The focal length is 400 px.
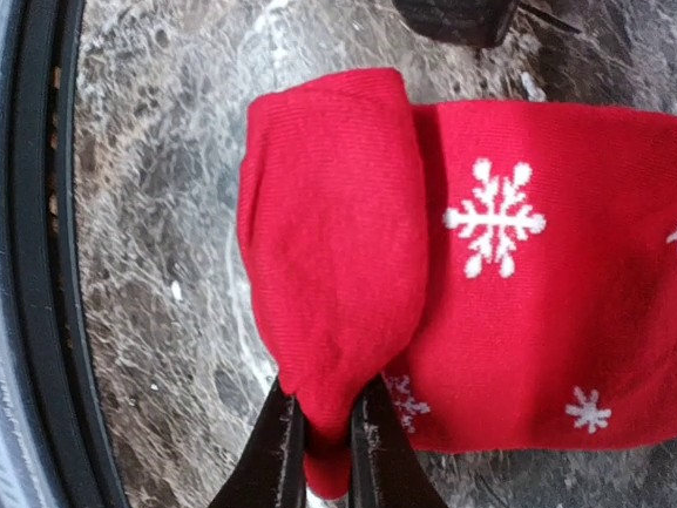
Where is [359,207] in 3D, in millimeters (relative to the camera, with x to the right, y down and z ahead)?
(4, -8, 67)

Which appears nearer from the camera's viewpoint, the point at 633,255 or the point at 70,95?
the point at 633,255

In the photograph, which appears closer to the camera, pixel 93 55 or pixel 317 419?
pixel 317 419

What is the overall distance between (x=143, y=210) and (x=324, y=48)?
67 millimetres

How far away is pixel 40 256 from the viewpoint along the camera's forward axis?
12.0 cm

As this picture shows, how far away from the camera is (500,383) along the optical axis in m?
0.081

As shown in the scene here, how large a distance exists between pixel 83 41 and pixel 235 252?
9.7 cm

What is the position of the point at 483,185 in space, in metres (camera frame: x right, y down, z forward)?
(0.029, -0.014, 0.077)

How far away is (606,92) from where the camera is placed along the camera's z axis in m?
0.076

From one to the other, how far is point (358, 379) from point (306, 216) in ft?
0.098

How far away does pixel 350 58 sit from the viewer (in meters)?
0.089

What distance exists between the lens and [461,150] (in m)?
0.076

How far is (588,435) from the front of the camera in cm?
7.4

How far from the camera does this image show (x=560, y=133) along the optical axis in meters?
0.071

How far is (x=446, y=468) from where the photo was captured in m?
0.093

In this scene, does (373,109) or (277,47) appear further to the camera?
(277,47)

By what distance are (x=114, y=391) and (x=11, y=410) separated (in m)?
0.080

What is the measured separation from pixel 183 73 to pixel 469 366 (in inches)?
4.15

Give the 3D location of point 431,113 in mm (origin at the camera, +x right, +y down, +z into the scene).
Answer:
(19, -28, 76)

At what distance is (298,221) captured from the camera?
0.068 metres

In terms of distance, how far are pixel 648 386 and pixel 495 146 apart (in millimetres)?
63
